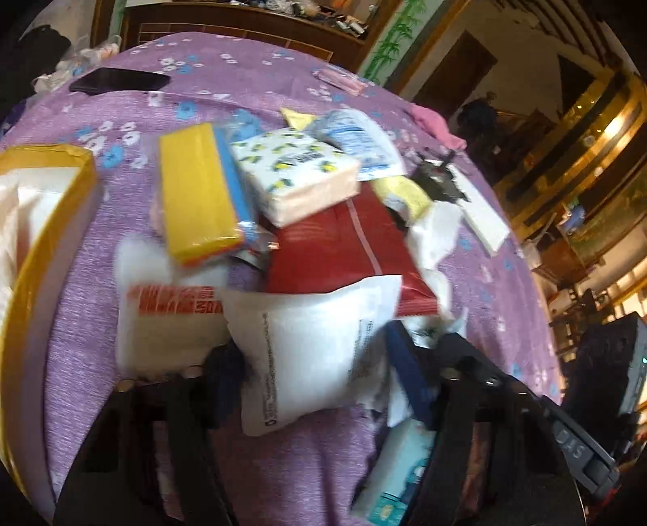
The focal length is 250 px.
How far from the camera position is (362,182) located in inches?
6.33

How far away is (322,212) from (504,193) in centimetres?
220.9

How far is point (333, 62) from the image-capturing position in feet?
2.782

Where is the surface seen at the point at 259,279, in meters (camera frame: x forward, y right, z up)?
(0.144, -0.036, -0.008)

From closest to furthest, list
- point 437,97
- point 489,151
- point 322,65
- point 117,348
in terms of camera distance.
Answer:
point 117,348 → point 322,65 → point 489,151 → point 437,97

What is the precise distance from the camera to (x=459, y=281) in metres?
0.233

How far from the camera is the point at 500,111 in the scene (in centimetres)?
193.6

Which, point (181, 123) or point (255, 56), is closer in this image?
point (181, 123)

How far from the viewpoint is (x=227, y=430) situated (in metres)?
0.097

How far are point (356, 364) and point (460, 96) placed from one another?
4.793m

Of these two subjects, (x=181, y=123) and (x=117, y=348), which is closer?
(x=117, y=348)

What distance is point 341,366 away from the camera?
9.9cm

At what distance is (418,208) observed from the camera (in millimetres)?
204

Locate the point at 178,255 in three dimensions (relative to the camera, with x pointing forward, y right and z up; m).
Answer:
(0.091, -0.059, 0.004)

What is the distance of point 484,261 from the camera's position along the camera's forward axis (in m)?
0.281

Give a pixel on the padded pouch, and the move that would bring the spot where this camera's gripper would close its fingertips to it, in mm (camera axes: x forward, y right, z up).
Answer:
(307, 344), offset (-43, -4, 6)

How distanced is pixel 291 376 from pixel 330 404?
0.032 metres
